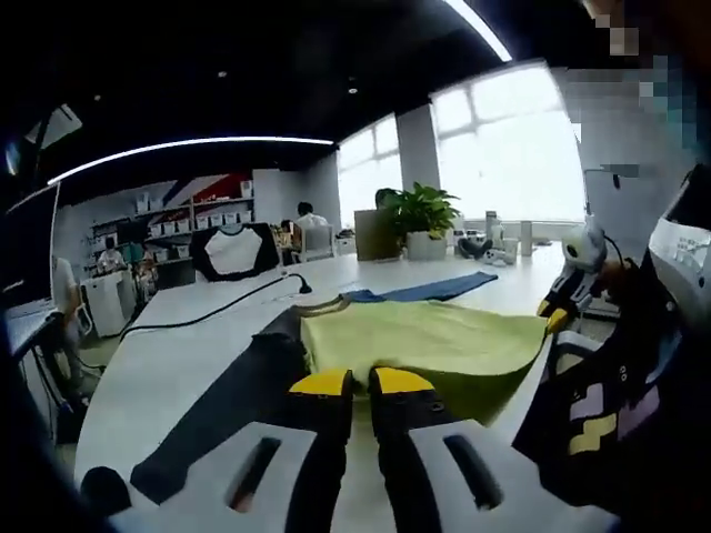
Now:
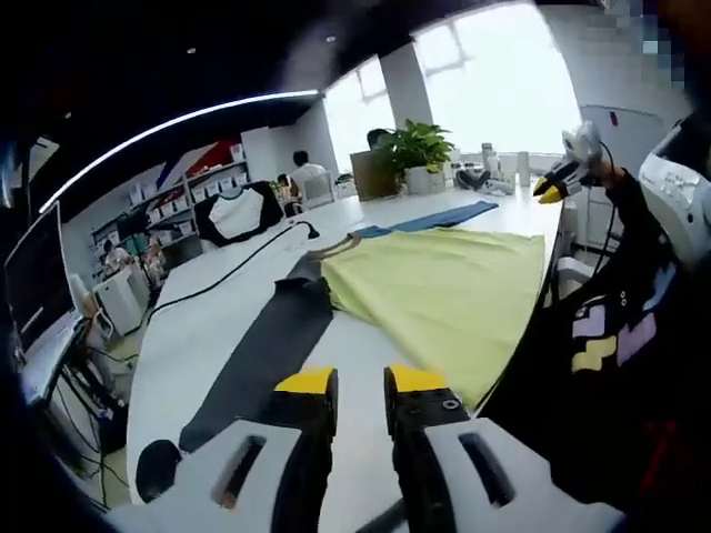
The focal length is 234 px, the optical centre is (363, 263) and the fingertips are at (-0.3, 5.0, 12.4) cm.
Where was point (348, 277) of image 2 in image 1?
[326, 342]
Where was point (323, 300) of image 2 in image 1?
[298, 361]
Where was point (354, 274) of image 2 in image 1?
[334, 340]
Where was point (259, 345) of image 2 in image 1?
[223, 399]
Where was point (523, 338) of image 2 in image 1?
[522, 425]
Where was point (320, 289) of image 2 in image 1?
[296, 349]
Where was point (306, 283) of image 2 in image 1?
[284, 340]
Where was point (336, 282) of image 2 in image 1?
[313, 345]
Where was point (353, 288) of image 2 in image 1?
[333, 357]
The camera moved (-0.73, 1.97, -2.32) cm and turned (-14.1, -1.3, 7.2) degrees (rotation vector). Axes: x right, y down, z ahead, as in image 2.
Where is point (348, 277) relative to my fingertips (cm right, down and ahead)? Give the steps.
Same point in image 1: (326, 342)
Lens distortion: small
Corrected for the turn = (326, 342) rotated by (14.1, 1.3, -7.2) degrees = (339, 285)
Parallax in x = 339 - 348 = -9 px, too small to triangulate
Depth ~ 37.6 cm
Right of the camera = (x - centre x) * depth / focal length = (348 - 363) * 37.6 / 234 = -2.4 cm
Down from the camera = (y - centre y) * depth / focal length = (277 - 263) * 37.6 / 234 = 2.2 cm
From the fingertips = (right, down, depth) - fingertips = (-2.4, 2.2, 37.6) - (-0.3, 5.0, 12.4) = (-2.1, -2.8, 25.2) cm
Would closing now pinch that exact spot? no
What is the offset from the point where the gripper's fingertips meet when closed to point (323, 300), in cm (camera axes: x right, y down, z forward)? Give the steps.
Same point in image 1: (298, 361)
Lens distortion: small
Corrected for the turn = (298, 361) rotated by (14.1, 1.3, -7.2) degrees = (316, 305)
Parallax in x = 316 - 323 = -7 px, too small to triangulate
Depth ~ 32.7 cm
Right of the camera = (x - centre x) * depth / focal length = (323 - 363) * 32.7 / 234 = -5.6 cm
Down from the camera = (y - centre y) * depth / focal length = (300 - 263) * 32.7 / 234 = 5.2 cm
From the fingertips = (right, down, depth) - fingertips = (-5.6, 5.2, 32.7) - (-0.3, 5.0, 12.4) = (-5.3, 0.2, 20.3) cm
Would closing now pinch that exact spot? no
